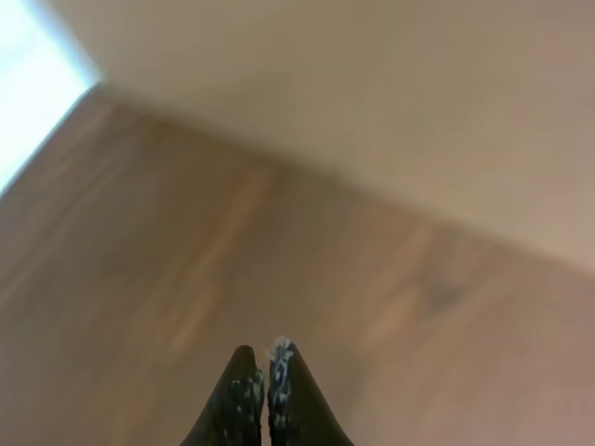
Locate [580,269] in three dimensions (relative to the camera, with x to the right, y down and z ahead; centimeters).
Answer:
(27.5, 4.5, 47.4)

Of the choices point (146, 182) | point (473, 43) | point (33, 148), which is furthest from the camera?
point (33, 148)

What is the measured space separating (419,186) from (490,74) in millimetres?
168

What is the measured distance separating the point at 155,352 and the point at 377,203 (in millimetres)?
294

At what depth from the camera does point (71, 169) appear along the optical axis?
60.4 cm

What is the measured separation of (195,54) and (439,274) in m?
0.335

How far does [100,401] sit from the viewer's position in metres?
0.462

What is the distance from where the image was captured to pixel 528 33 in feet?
0.941

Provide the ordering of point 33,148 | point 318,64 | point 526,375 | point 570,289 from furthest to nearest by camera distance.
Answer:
point 33,148 → point 570,289 → point 526,375 → point 318,64

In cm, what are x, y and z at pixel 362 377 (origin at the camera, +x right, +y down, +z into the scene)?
(6.2, 14.8, 45.0)

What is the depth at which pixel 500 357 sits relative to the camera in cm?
44.7

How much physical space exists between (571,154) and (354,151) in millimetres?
192

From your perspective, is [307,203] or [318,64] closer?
[318,64]

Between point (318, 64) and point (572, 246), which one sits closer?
point (318, 64)

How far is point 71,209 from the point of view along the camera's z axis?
0.574 metres

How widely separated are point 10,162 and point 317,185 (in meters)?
0.420

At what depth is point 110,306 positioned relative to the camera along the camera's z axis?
50.8cm

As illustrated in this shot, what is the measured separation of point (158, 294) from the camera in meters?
0.509

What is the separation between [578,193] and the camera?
0.387 m

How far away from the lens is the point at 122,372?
47.3 centimetres

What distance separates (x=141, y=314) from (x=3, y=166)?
0.301m

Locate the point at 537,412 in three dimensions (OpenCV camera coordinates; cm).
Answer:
(21.0, 16.7, 42.4)
